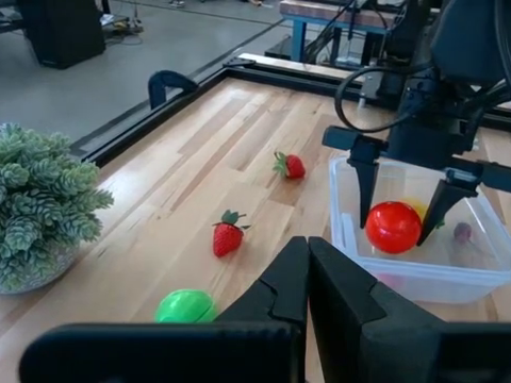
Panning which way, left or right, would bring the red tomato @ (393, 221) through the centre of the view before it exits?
Right
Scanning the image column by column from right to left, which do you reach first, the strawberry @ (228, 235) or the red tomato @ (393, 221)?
The red tomato
